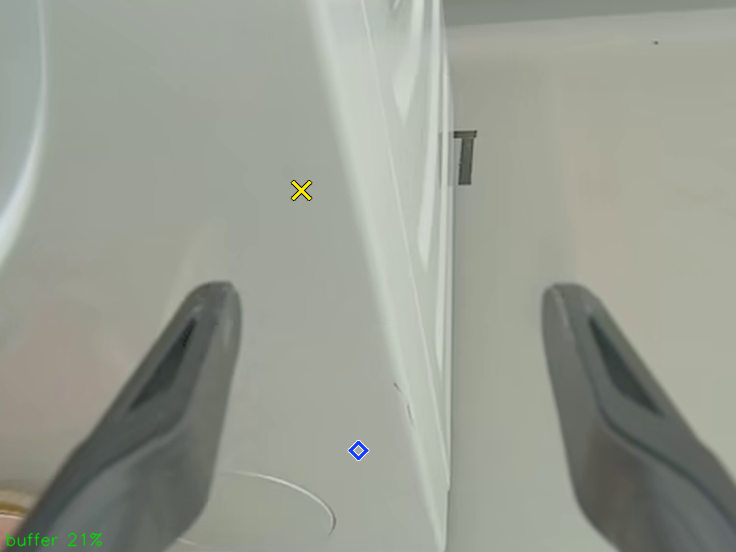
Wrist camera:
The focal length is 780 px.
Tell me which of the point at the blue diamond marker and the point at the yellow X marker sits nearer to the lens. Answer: The point at the yellow X marker.
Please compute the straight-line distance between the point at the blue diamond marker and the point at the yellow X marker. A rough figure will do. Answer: About 6 inches.
